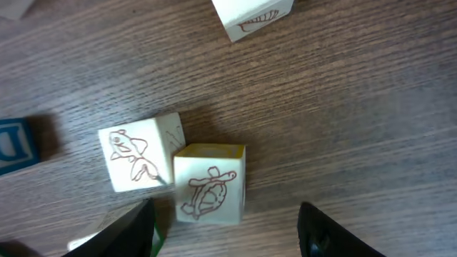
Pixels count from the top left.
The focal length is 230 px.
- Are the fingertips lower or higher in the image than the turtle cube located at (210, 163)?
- Lower.
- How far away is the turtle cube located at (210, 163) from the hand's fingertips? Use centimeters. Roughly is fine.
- 2 centimeters.
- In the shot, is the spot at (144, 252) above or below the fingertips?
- Below.
